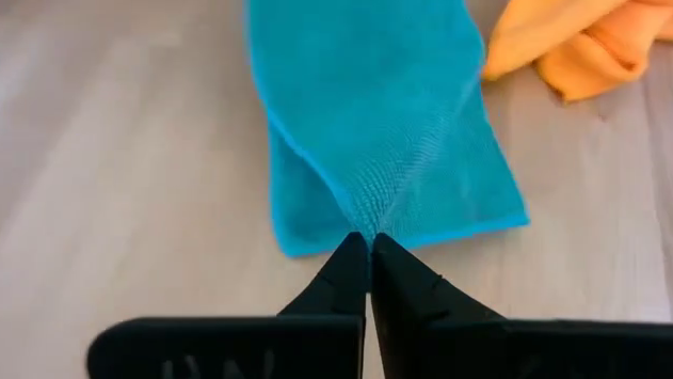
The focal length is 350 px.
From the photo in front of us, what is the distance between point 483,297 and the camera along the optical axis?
188mm

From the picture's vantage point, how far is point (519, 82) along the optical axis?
244 millimetres

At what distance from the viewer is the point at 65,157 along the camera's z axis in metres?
0.21

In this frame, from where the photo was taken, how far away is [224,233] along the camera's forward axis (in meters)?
0.20

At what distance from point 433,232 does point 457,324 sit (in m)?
0.14

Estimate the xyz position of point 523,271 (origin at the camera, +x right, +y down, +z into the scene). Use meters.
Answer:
(0.106, 0.047, 0.194)

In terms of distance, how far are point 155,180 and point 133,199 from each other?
0.052 ft

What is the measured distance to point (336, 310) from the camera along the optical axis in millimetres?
61

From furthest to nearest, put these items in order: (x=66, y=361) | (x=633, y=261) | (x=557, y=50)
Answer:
(x=557, y=50), (x=633, y=261), (x=66, y=361)

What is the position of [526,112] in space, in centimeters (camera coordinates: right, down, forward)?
(13.0, -5.3, 23.5)

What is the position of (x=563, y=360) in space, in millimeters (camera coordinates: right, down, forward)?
(24, 18, 35)

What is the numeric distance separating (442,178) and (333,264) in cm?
13.6

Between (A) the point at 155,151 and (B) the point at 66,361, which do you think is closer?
(B) the point at 66,361

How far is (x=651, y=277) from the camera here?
7.69 inches

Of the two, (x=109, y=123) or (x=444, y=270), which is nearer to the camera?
(x=444, y=270)

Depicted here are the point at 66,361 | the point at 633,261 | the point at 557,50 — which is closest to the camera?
the point at 66,361

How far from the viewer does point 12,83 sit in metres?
0.23

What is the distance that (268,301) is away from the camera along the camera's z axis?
0.18 meters

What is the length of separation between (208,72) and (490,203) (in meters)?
0.20

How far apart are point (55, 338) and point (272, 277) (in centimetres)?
11.3

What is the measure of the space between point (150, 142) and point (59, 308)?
0.340ft

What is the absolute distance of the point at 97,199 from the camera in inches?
8.02

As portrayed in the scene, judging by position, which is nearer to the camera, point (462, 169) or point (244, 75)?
point (462, 169)
